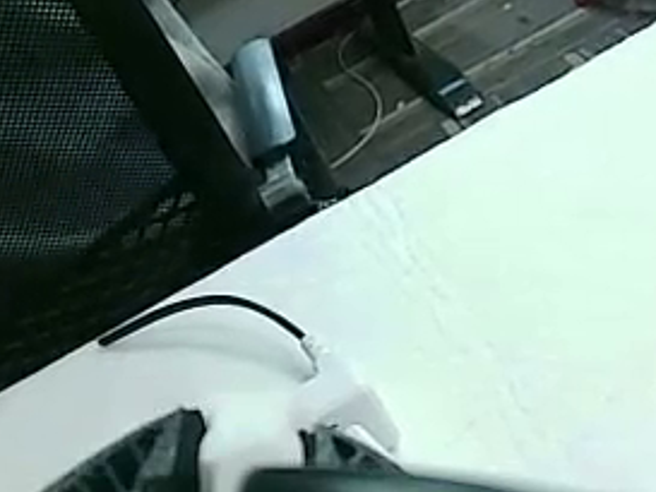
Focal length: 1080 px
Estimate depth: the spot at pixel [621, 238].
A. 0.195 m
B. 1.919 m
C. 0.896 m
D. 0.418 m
D. 0.418 m
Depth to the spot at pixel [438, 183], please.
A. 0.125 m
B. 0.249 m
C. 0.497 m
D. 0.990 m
C. 0.497 m
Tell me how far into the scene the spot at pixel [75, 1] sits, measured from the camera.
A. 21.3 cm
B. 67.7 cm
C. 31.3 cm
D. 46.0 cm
B. 67.7 cm
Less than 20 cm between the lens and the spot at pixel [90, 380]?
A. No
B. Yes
A. No
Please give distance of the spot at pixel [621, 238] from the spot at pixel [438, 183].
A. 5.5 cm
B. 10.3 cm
B. 10.3 cm
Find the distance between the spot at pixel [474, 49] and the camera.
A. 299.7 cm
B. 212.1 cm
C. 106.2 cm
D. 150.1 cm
B. 212.1 cm
